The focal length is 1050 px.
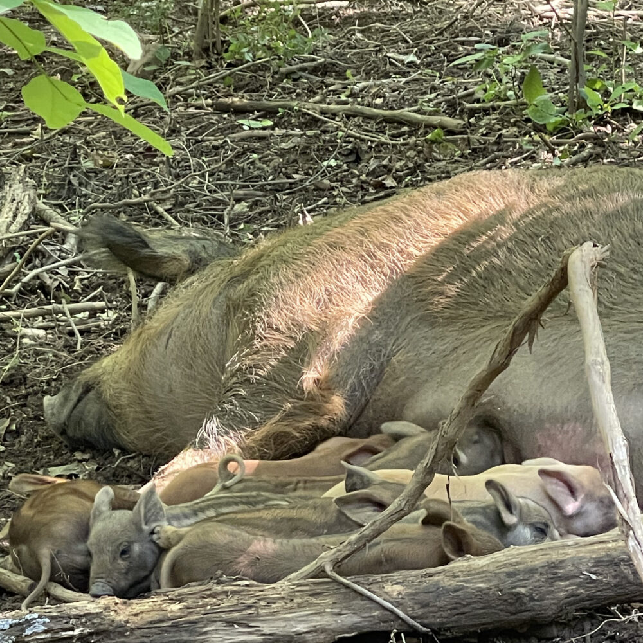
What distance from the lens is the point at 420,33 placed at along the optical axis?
25.7 ft

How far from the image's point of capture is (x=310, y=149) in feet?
20.6

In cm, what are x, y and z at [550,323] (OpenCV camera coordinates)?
(74, 1, 337)

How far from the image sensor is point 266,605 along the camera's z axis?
2174mm

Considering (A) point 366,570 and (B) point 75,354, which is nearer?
(A) point 366,570

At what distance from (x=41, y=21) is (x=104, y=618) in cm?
765

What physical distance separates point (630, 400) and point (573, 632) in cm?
96

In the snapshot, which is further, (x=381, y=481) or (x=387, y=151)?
(x=387, y=151)

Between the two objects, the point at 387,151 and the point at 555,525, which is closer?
the point at 555,525

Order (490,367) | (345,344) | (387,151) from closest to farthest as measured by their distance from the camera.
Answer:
(490,367), (345,344), (387,151)

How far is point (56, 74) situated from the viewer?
7629mm

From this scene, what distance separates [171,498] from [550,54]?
186 inches

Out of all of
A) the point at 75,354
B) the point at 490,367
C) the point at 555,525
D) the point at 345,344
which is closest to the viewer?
the point at 490,367

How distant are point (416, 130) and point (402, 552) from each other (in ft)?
13.7

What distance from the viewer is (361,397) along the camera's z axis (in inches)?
144

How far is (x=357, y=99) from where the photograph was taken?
6.84 meters

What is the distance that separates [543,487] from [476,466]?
1.41 ft

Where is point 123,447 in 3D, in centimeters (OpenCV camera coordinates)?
(-83, 53, 440)

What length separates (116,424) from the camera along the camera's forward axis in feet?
14.5

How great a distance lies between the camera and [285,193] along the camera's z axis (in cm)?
584

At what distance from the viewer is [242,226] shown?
557cm

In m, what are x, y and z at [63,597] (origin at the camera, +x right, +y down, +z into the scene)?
(-0.66, 0.70, 2.68)

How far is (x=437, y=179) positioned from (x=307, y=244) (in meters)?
1.89
